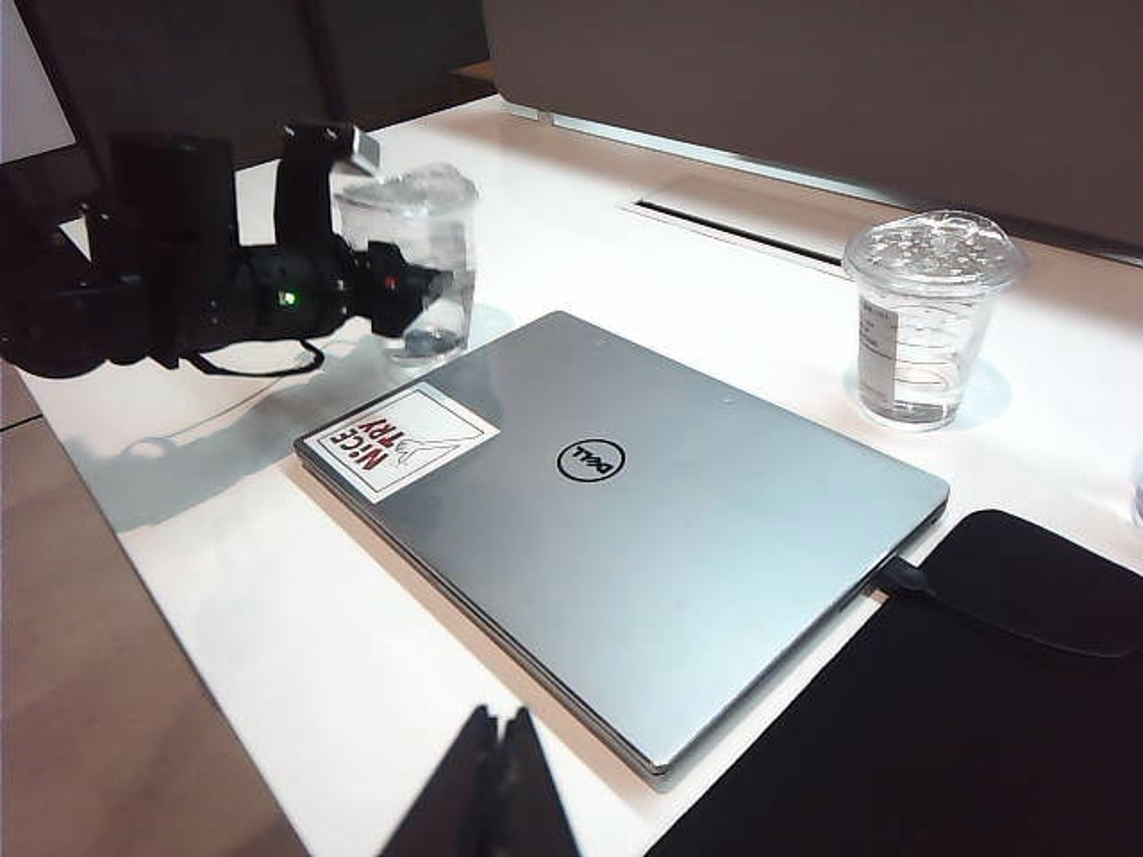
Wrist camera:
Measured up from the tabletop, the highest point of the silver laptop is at 2.0 cm.
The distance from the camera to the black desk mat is 33.1 cm.
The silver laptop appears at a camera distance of 42.0 cm.
